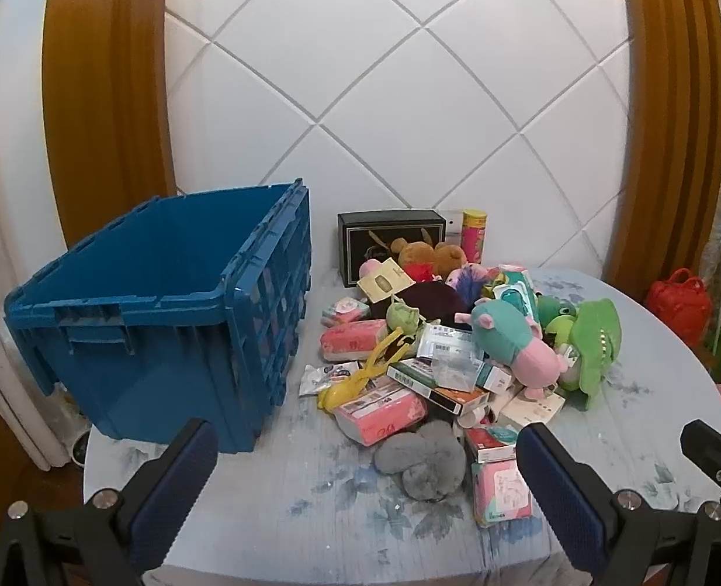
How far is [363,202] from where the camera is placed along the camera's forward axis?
1032 millimetres

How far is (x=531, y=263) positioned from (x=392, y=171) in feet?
1.86

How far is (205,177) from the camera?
0.97 metres

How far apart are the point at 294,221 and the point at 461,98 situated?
0.65 m

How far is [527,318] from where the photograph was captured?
54.5 centimetres

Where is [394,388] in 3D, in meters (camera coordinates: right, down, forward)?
(0.052, 0.146, 0.540)

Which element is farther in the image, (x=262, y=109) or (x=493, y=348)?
(x=262, y=109)

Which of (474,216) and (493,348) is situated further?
(474,216)

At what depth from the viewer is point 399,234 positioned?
92.4 centimetres

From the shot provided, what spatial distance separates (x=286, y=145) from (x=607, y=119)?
104.1 cm

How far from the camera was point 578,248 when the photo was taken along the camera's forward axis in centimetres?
110.6

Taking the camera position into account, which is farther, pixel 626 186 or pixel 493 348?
pixel 626 186

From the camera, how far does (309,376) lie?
25.17 inches

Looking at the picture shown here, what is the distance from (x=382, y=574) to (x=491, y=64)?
1.17m

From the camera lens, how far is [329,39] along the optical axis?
31.66 inches

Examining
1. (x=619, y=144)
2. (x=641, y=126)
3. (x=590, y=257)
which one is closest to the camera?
(x=641, y=126)

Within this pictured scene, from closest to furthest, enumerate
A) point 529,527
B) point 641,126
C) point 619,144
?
point 529,527 < point 641,126 < point 619,144

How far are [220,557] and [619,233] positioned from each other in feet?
4.59

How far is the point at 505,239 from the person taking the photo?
109.3 centimetres

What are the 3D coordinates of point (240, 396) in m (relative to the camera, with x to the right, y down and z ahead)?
(-0.151, 0.127, 0.419)

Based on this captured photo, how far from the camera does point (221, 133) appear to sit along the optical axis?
911mm

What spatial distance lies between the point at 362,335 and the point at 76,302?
0.47m

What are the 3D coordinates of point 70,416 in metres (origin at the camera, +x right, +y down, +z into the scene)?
(-1.282, 0.511, 1.123)
